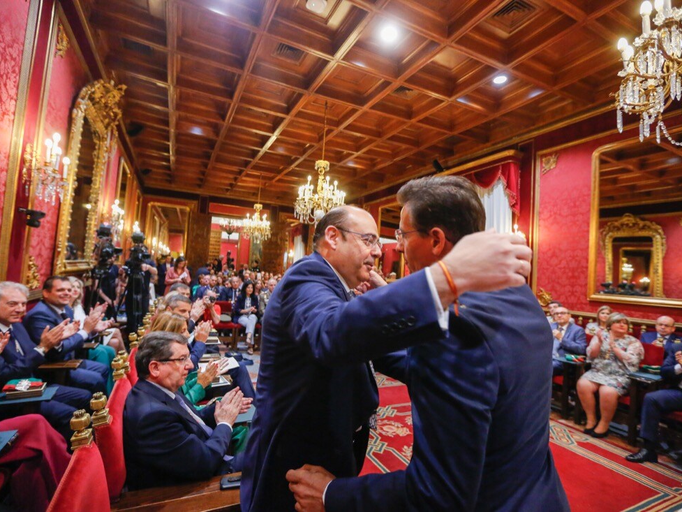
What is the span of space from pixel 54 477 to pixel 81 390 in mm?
1005

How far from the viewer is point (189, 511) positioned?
1.19 m

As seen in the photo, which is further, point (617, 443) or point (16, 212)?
point (617, 443)

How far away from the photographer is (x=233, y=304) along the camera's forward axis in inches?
266

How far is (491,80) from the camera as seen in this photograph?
15.4ft

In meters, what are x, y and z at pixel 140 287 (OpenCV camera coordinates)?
(-2.67, 0.42, 4.44)

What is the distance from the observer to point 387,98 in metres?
5.53

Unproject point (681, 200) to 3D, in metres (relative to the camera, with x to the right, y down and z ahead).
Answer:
(4.77, -0.78, 4.81)

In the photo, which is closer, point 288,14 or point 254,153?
point 288,14

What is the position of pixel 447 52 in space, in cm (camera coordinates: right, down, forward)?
(135, -259, 432)

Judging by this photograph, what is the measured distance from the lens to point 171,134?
6.98 metres

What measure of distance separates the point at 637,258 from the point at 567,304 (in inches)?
66.3

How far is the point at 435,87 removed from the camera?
4.93 m

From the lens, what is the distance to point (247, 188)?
11777 millimetres

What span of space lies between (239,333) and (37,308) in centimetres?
457

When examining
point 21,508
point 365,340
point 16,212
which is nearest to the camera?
point 365,340

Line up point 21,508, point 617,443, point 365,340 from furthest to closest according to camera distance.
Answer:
point 617,443, point 21,508, point 365,340

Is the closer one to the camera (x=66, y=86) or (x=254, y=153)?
(x=66, y=86)

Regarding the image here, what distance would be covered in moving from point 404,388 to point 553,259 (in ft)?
10.1

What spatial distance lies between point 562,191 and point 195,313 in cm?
555

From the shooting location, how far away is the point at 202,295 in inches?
264

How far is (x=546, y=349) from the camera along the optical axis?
31.4 inches

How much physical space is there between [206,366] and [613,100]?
5961 mm
